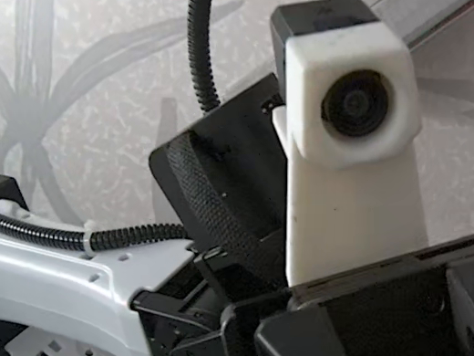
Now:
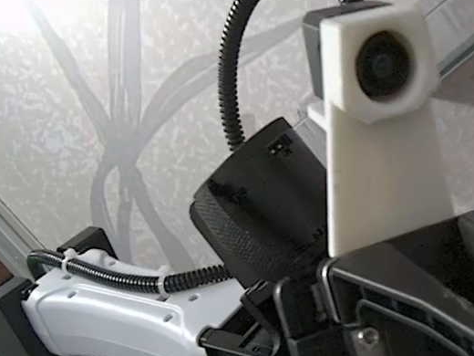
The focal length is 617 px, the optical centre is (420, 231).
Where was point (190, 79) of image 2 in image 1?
[107, 57]
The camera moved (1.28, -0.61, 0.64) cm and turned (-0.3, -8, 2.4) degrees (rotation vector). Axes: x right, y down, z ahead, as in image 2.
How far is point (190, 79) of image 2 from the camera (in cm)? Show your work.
In image 1: (107, 57)
Lens distortion: small, but non-square pixels can throw off triangulation
Depth ≈ 72.6 cm
